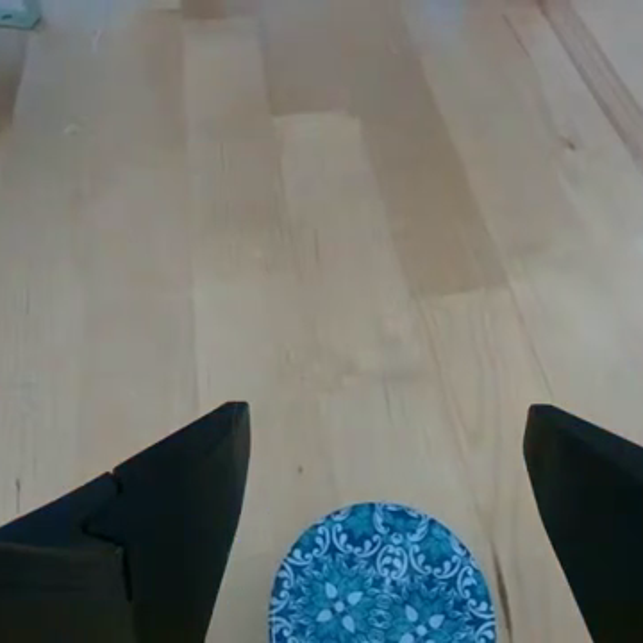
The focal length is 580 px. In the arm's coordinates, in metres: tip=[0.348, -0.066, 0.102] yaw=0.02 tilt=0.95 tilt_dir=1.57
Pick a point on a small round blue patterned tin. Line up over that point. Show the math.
Small round blue patterned tin: at (381, 581)
Spot straight below the gripper: (360, 534)
Gap right in the image: about 0.006 m
Gap up in the image: about -0.012 m
Image right, in the arm's axes = (cos(yaw), sin(yaw)) = (cos(0.02), sin(0.02)) = (1.000, 0.020)
Image up, in the arm's axes = (-sin(yaw), cos(yaw)) = (-0.020, 1.000)
Move = gap right * image right + gap up * image up = 0.006 * (1.000, 0.020) + (-0.012) * (-0.020, 1.000) = (0.006, -0.012) m
Goal = tip + move = (0.348, -0.066) + (0.006, -0.012) = (0.354, -0.078) m
Distance to move = sqrt(0.006^2 + (-0.012)^2) = 0.013 m
Lined up before the move (within 0.02 m)? 0.013 < 0.02, so yes
